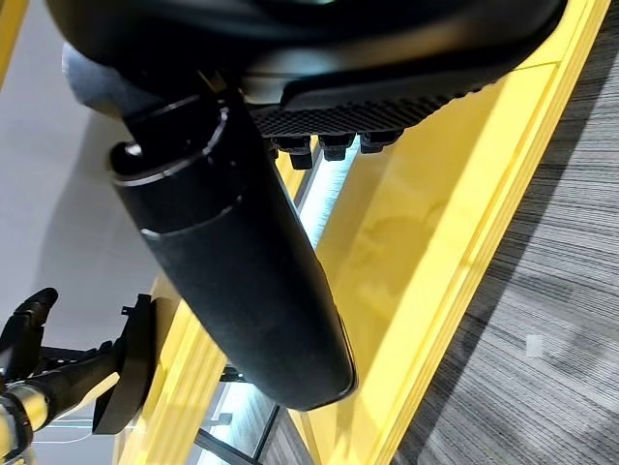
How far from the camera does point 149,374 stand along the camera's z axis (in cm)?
42.0

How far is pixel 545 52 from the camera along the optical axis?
1.493 ft

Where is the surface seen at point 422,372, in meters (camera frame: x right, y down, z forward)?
(0.162, 0.185, 0.413)

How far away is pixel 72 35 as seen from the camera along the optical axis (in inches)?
1.60

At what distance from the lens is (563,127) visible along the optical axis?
22.67 inches

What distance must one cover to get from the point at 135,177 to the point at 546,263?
2.229 ft

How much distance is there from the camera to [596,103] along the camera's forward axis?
541mm

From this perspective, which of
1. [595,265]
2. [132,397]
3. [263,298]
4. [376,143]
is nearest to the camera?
[263,298]

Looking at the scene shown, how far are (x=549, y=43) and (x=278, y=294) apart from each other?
641 millimetres

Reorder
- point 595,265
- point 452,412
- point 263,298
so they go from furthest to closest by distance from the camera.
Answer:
point 452,412 → point 595,265 → point 263,298

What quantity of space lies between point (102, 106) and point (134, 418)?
507 mm

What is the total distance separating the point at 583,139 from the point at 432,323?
1.561 feet

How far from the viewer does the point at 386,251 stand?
560 millimetres

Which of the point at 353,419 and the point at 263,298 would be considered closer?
the point at 263,298

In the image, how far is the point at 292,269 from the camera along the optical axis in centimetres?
6.5

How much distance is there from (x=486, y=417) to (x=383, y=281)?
0.317 metres

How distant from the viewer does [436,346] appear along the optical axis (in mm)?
412

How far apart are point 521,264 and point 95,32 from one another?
696 mm

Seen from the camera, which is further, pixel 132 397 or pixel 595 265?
pixel 595 265

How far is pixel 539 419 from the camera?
480 millimetres

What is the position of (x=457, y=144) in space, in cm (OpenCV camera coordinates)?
(26.6, -17.0, 51.7)

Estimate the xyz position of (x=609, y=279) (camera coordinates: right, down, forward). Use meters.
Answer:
(0.483, 0.061, 0.462)
